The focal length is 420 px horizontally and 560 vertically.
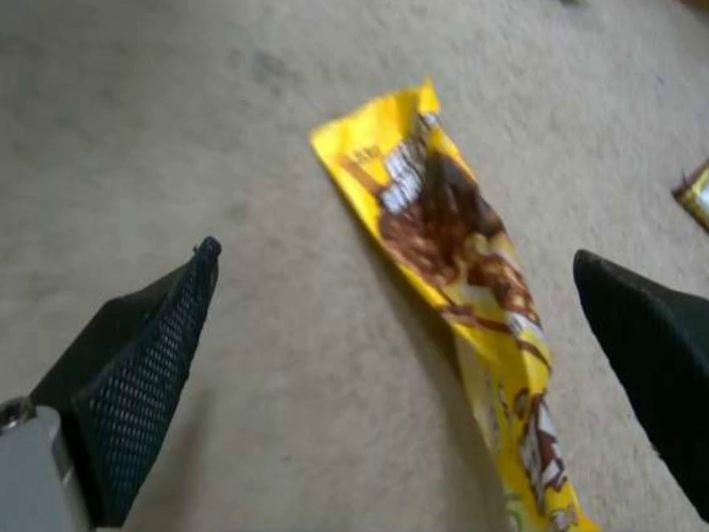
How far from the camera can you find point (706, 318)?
85 millimetres

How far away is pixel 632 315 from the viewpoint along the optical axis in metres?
0.10

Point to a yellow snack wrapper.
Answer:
(447, 236)

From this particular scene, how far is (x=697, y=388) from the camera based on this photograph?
7.6cm

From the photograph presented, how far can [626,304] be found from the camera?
0.10m

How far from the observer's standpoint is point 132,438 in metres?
0.08
